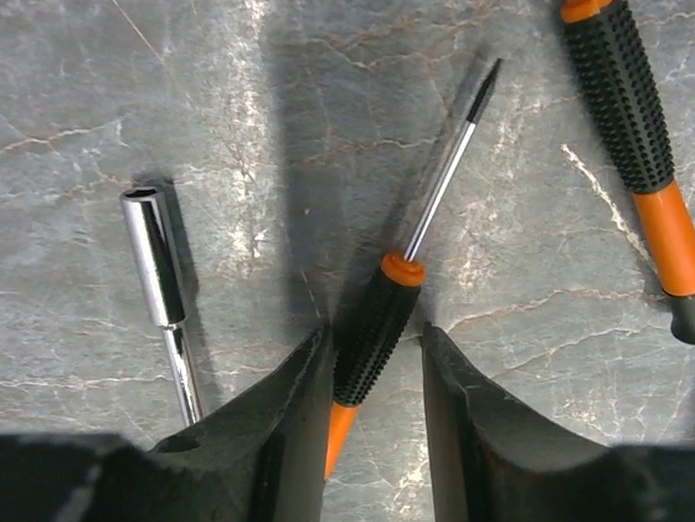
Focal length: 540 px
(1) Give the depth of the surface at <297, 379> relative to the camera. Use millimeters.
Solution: 102 millimeters
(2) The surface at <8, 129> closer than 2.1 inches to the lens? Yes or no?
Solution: No
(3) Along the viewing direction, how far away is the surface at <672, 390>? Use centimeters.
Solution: 16.1 centimeters
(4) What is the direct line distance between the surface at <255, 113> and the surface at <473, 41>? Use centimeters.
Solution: 4.9 centimeters
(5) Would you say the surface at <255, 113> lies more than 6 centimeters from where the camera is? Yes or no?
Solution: Yes
